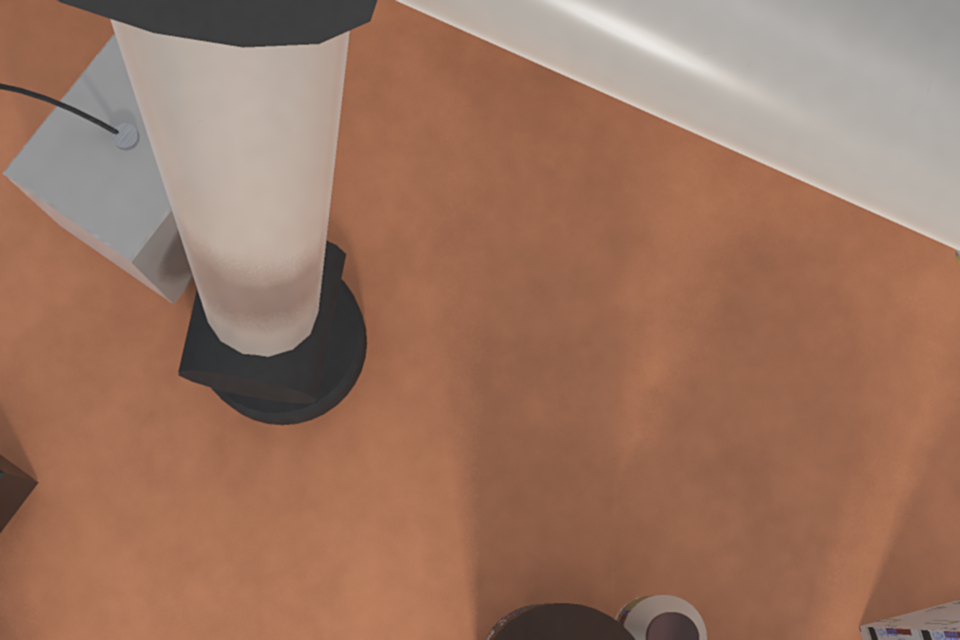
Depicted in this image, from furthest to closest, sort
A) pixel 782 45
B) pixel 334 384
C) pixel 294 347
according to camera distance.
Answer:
pixel 334 384 > pixel 294 347 > pixel 782 45

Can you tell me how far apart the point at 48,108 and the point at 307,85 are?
2.147 feet

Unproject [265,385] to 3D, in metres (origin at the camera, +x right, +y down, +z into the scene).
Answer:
(-0.129, 0.039, 0.797)

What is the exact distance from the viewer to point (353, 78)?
3.176 feet

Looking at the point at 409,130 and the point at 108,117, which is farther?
the point at 409,130

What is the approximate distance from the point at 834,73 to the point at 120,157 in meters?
0.635

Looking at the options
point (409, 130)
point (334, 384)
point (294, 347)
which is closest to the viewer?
point (294, 347)

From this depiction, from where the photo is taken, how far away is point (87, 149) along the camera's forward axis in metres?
0.829

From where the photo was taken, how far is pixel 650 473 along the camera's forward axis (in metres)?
0.908

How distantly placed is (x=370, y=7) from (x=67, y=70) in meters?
0.781

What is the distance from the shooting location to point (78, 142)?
2.724 feet

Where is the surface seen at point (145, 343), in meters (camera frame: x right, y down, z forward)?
(-0.233, 0.016, 0.927)

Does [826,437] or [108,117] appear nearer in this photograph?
[108,117]

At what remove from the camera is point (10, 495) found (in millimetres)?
872

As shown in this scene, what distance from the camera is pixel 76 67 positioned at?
0.970 m

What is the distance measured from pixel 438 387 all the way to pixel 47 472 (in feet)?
0.896

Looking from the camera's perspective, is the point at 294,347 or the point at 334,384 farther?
the point at 334,384

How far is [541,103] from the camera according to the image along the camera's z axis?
37.96 inches

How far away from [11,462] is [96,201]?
20.7 centimetres

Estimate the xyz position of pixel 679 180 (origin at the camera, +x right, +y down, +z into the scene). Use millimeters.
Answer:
(143, -100, 952)

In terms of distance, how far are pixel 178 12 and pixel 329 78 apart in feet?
0.382

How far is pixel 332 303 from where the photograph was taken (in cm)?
82.5

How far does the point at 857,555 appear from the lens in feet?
2.940
